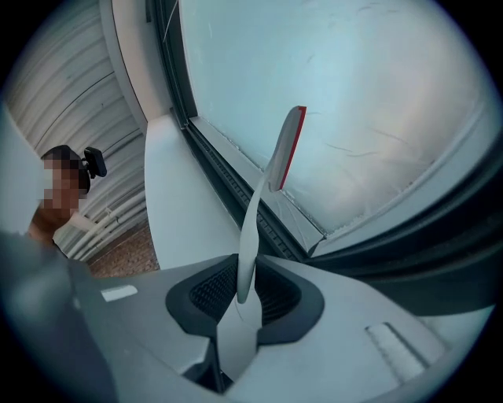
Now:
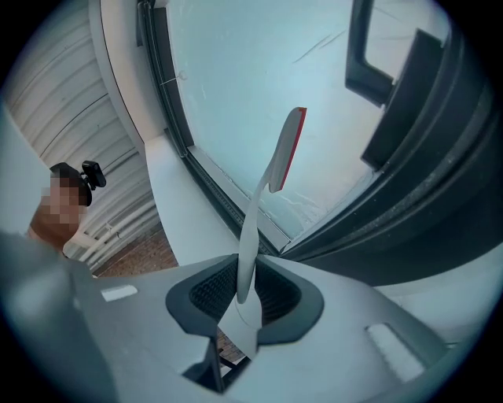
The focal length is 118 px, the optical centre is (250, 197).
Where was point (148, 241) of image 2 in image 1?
[148, 228]
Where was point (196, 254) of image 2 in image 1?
[182, 247]
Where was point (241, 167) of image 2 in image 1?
[256, 118]
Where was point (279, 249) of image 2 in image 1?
[307, 250]
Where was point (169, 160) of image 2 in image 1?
[170, 136]
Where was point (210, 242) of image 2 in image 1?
[203, 232]
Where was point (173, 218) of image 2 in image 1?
[161, 197]
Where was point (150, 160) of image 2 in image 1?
[151, 137]
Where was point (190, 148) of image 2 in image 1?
[193, 119]
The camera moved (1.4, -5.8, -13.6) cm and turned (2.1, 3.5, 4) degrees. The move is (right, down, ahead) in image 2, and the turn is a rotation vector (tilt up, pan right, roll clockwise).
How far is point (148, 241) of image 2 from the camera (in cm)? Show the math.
Same point in image 1: (148, 228)
Lens distortion: too large to triangulate
Estimated depth ~ 138.5 cm
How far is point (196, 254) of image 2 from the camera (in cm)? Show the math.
Same point in image 1: (182, 247)
Lens distortion: too large to triangulate
Estimated depth ~ 40.0 cm
